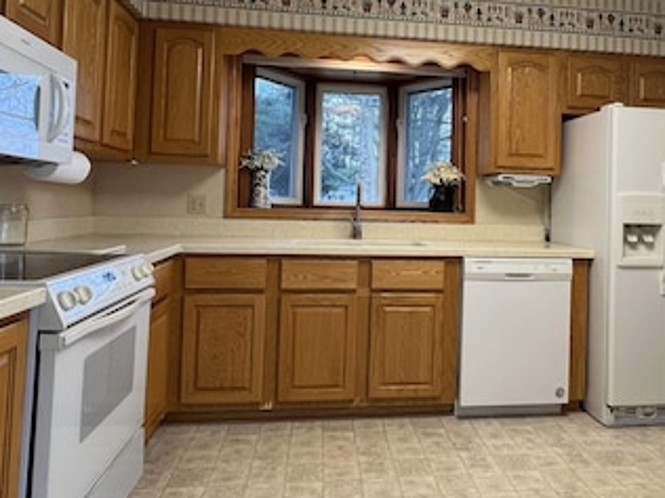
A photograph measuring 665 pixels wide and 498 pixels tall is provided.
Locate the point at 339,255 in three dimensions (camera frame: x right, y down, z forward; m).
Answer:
(0.06, 0.02, 3.02)

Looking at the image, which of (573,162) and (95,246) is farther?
(573,162)

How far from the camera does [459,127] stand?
11.7ft

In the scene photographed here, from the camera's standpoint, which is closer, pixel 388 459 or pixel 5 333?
pixel 5 333

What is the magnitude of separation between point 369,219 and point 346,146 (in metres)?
0.51

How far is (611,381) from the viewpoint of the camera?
115 inches

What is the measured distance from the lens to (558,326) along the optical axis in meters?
3.06

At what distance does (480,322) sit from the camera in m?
3.04

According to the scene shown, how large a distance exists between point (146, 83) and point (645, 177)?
8.86 feet

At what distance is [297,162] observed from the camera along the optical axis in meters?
3.66

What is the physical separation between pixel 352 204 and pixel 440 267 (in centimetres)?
83

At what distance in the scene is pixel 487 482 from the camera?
2405 mm

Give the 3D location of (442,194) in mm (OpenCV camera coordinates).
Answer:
(713, -355, 3601)

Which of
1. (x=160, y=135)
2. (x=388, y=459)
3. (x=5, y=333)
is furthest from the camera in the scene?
(x=160, y=135)

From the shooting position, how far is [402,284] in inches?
120

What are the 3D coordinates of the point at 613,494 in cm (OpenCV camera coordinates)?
(111, 95, 226)

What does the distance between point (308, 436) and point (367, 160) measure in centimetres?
167

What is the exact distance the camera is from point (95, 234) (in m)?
3.41

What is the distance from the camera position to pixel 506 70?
129 inches

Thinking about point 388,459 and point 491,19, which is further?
point 491,19

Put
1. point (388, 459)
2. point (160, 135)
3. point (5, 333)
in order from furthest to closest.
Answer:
1. point (160, 135)
2. point (388, 459)
3. point (5, 333)

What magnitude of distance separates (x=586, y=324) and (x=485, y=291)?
629mm

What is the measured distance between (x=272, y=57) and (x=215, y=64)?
323 millimetres
